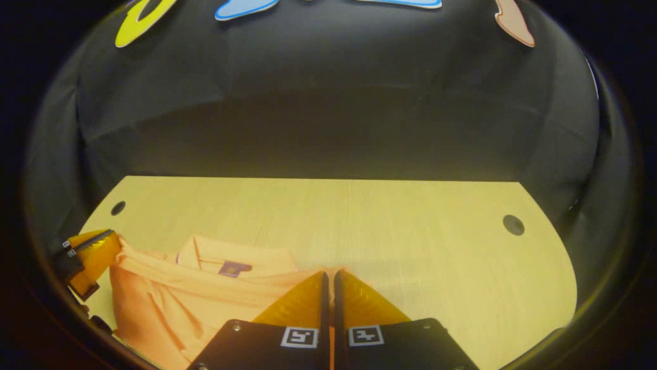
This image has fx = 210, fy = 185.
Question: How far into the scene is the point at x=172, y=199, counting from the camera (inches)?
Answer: About 12.0 in.

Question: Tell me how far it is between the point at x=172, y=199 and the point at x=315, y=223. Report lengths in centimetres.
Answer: About 28.6 cm.

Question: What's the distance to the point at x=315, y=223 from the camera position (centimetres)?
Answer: About 26.8 cm.

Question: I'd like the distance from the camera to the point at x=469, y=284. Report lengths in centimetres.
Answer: About 17.3 cm.

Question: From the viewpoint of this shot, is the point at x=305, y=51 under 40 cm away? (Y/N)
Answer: Y.

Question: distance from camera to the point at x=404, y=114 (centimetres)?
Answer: About 29.0 cm.

